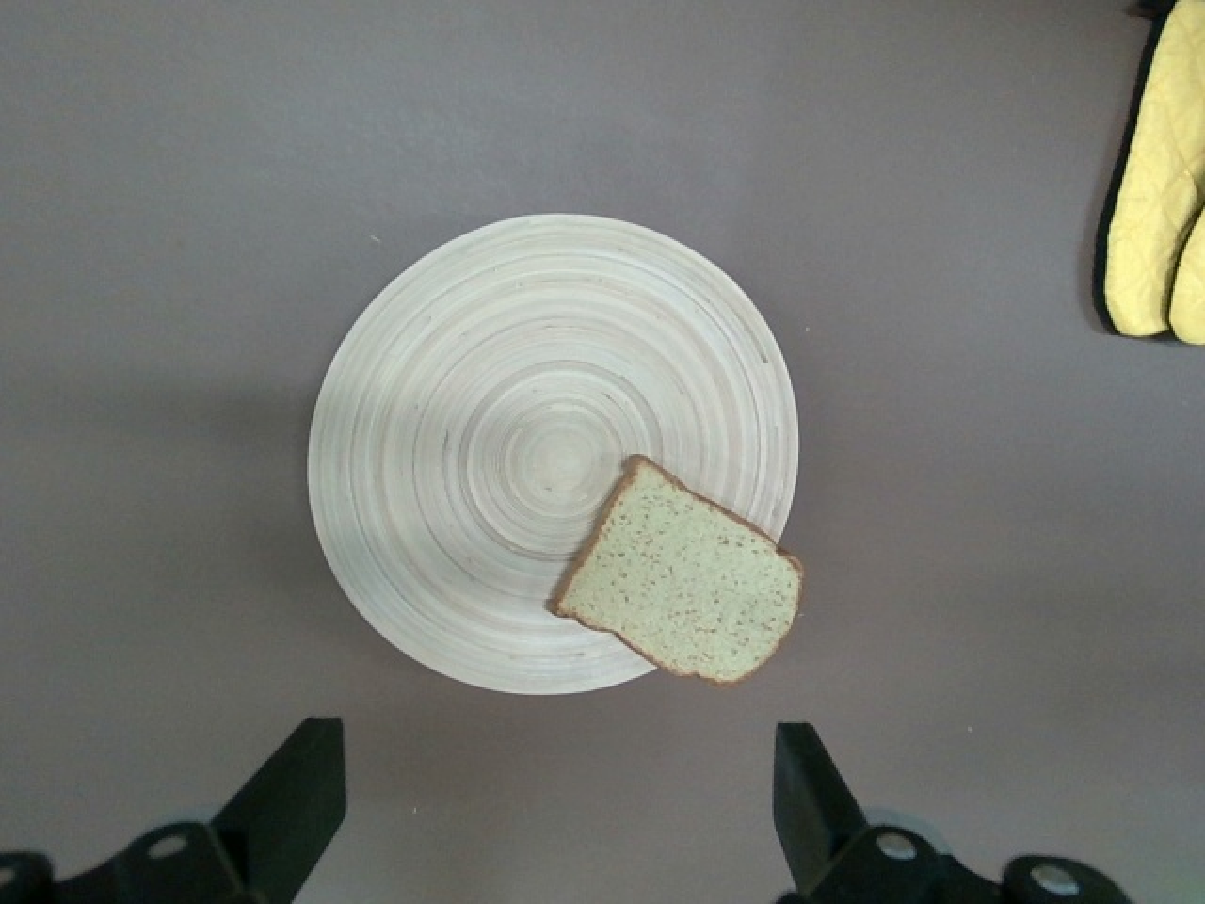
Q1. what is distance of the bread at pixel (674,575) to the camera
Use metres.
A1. 0.467 metres or so.

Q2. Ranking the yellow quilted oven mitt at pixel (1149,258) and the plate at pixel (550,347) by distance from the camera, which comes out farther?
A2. The yellow quilted oven mitt, by depth.

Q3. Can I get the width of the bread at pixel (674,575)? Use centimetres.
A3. Approximately 14.2 centimetres.

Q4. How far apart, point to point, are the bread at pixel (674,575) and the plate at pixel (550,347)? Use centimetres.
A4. I'd say 16.4 centimetres.

